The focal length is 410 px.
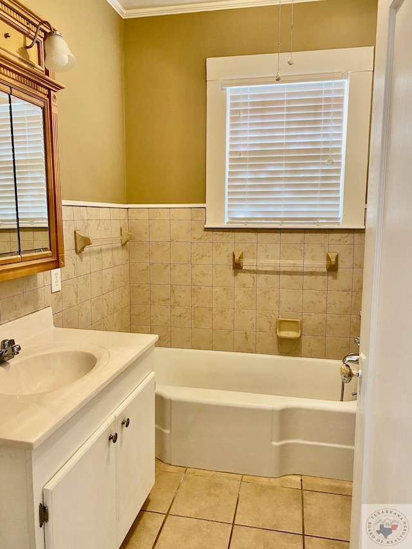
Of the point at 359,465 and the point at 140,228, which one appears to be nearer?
the point at 359,465

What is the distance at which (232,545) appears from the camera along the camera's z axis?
70.6 inches

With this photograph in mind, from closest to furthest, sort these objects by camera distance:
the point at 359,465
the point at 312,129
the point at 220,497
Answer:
the point at 359,465, the point at 220,497, the point at 312,129

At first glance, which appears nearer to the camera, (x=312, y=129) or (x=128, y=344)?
(x=128, y=344)

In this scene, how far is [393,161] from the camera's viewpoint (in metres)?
0.87

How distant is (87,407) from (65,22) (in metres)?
1.99

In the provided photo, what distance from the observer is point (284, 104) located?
270cm

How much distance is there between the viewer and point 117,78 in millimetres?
2793

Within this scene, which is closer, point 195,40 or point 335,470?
point 335,470

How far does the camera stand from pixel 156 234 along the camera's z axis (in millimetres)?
2994

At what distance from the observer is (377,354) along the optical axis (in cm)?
96

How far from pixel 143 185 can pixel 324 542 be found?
238cm

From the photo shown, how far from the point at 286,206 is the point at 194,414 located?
1486mm

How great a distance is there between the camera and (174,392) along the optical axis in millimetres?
2359

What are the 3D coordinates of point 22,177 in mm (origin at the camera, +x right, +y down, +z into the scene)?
(-744, -392, 1653)

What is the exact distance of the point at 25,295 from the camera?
6.16ft

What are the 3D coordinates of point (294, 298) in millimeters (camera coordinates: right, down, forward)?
(624, 172, 2867)

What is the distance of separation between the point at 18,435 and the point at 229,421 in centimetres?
145

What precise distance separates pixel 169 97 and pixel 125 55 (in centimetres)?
44

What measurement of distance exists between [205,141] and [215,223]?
573mm

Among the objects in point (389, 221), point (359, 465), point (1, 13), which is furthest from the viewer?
point (1, 13)

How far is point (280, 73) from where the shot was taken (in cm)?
266

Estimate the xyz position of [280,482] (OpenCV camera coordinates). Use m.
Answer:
(0.41, 1.14, 2.23)
